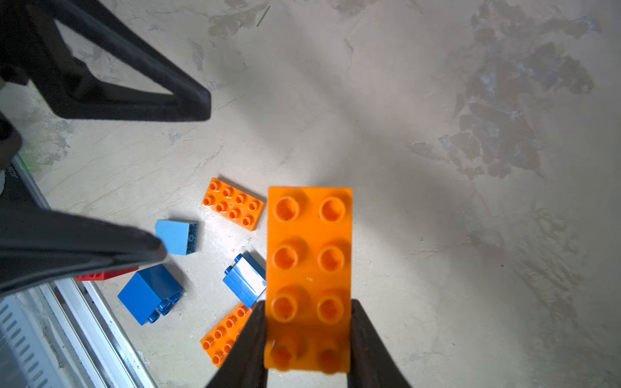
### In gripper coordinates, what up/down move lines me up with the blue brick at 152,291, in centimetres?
Shift 9.1 cm down.

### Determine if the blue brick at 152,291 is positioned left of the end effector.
yes

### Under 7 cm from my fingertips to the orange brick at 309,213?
yes

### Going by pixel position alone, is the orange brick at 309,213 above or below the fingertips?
The orange brick at 309,213 appears above the fingertips in the picture.

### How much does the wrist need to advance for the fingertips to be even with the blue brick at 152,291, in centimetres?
Close to 8.8 cm.

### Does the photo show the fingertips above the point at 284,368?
Yes.

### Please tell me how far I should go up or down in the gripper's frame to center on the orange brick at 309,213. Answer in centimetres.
The gripper should go 4.2 cm up.

